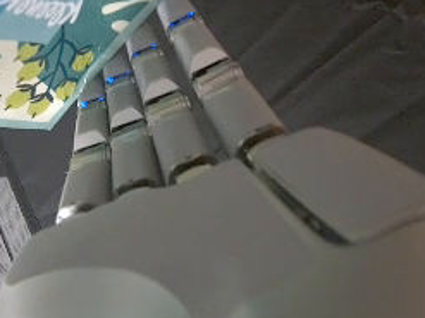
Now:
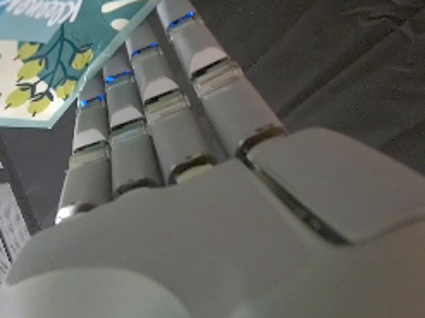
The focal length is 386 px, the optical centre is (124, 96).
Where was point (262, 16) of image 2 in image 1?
[255, 1]
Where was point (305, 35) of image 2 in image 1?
[298, 19]
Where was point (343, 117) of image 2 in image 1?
[336, 101]
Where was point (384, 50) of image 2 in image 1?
[377, 33]
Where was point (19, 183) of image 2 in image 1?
[18, 179]
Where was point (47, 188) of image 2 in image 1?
[43, 177]
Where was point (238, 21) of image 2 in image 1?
[231, 7]
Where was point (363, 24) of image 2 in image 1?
[356, 8]
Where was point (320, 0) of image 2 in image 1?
out of view
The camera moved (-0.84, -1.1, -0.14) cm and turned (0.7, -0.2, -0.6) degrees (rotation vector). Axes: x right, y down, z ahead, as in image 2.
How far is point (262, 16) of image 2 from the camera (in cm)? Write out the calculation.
Same point in image 1: (255, 1)
Lens distortion: small, but non-square pixels can throw off triangulation
Depth by eye ≈ 62.9 cm
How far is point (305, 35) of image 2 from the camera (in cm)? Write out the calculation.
Same point in image 1: (298, 19)
Lens distortion: small, but non-square pixels can throw off triangulation
Depth by eye ≈ 59.0 cm
